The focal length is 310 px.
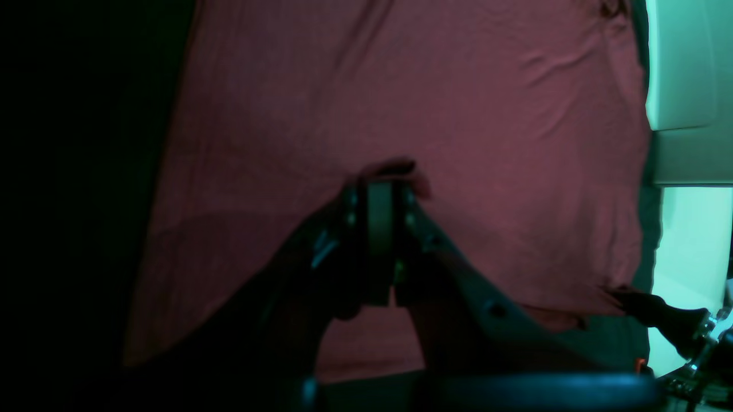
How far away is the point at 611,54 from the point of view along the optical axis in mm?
481

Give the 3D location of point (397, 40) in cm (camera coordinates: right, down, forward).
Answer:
(2.1, -14.3, 26.5)

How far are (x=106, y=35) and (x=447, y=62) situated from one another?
25.5 cm

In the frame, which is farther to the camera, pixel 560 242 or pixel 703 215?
pixel 703 215

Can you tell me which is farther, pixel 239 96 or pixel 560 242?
pixel 560 242

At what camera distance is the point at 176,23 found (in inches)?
7.21

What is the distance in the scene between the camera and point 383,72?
0.845 ft

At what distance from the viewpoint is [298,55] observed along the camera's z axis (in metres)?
0.22

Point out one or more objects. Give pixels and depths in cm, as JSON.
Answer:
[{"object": "red fabric", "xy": [457, 103], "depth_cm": 30.3}]

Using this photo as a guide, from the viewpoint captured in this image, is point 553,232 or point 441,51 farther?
point 553,232

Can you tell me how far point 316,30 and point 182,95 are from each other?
0.11m

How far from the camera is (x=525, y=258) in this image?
36.8 centimetres

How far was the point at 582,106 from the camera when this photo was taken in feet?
1.42

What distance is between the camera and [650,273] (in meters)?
0.60

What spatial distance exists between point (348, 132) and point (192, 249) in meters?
0.14

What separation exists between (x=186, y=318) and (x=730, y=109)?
0.84m

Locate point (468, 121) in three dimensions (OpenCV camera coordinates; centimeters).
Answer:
(9.7, -8.7, 31.1)

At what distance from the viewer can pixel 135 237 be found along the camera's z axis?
174 millimetres
